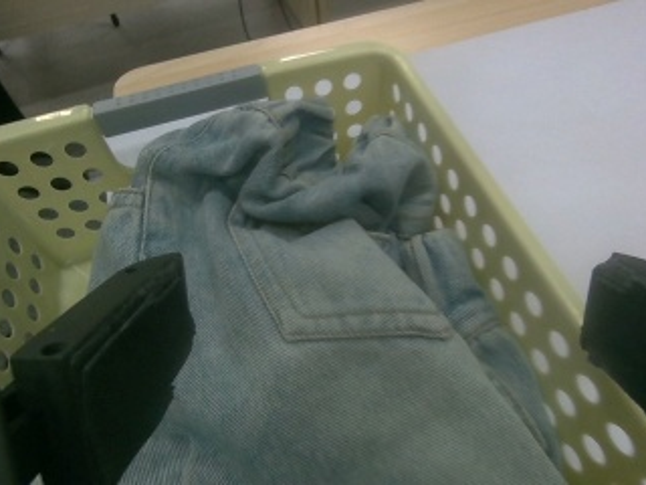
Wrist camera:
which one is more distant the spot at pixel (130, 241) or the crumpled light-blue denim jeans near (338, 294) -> The spot at pixel (130, 241).
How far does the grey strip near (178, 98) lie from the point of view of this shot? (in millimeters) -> 204 mm.
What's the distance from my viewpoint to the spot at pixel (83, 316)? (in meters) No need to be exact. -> 0.07 m.
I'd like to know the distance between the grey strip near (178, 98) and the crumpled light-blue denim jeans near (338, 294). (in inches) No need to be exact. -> 5 in.
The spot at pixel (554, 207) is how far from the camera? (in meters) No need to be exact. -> 0.25 m.
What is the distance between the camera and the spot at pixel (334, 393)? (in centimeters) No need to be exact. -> 13 cm.
